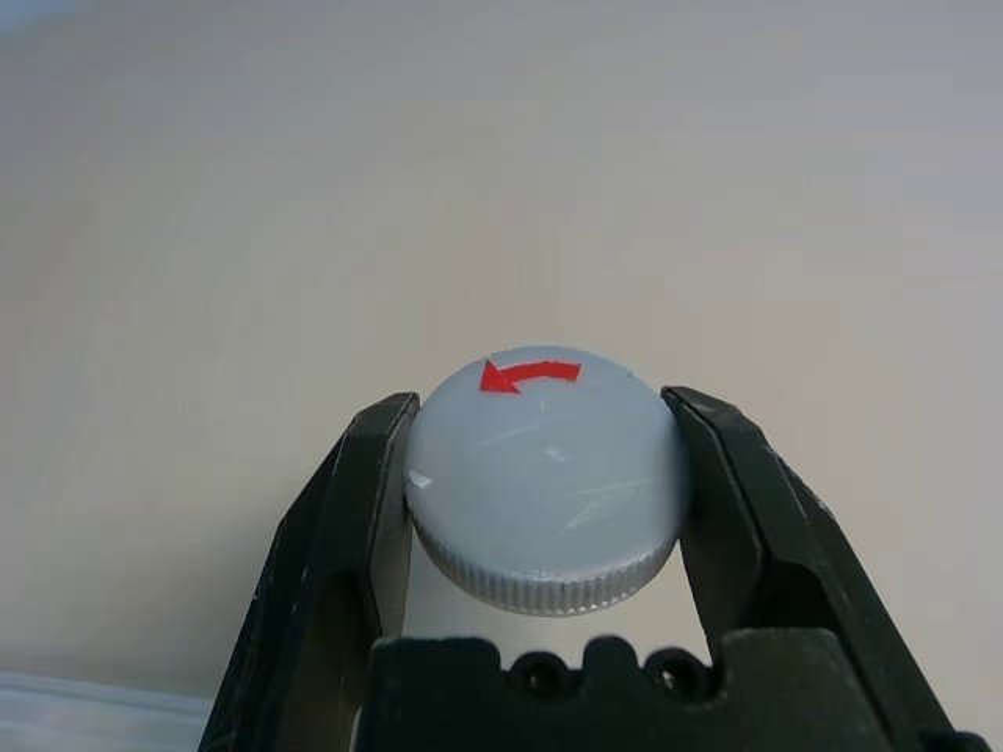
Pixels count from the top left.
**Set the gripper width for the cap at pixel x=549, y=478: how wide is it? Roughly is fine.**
5 cm

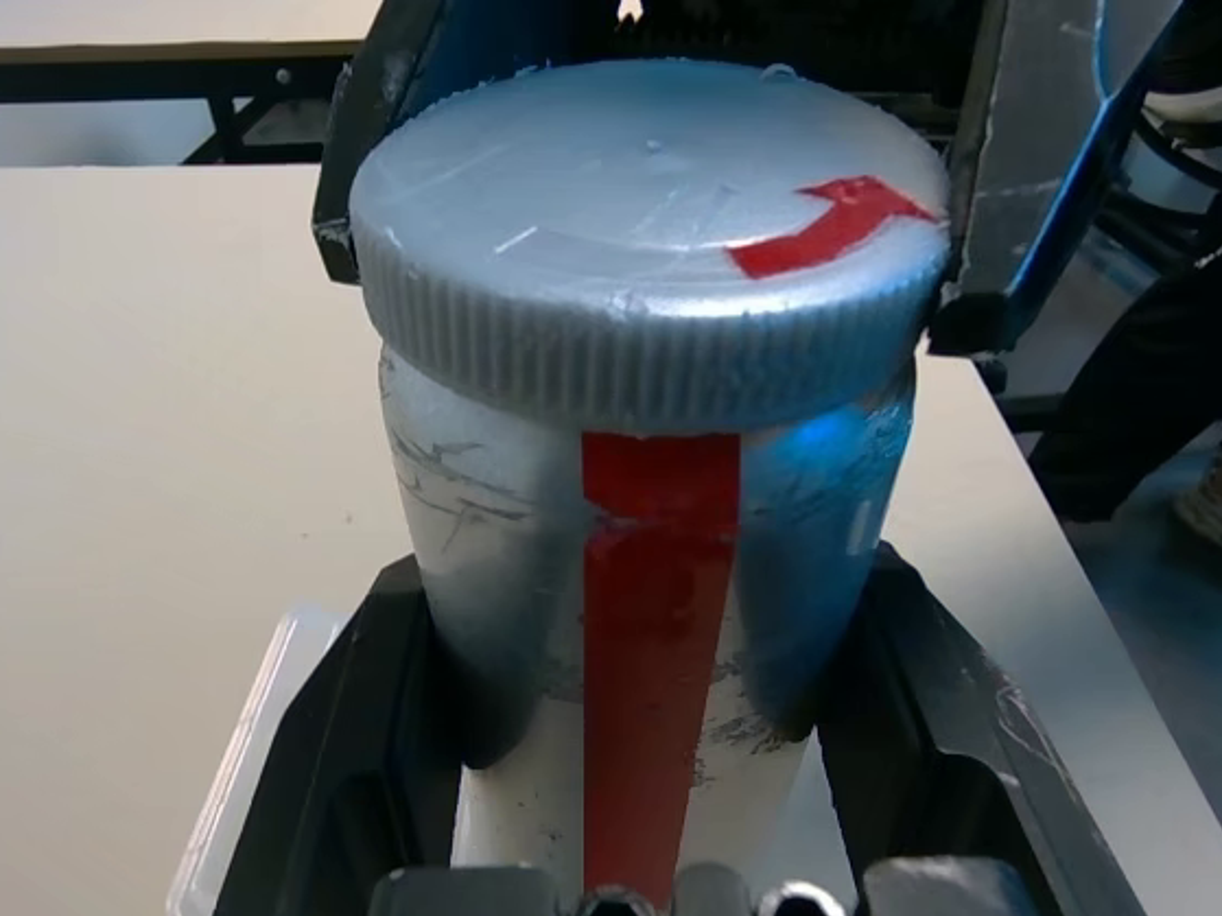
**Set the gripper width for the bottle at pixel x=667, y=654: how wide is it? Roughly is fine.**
5 cm

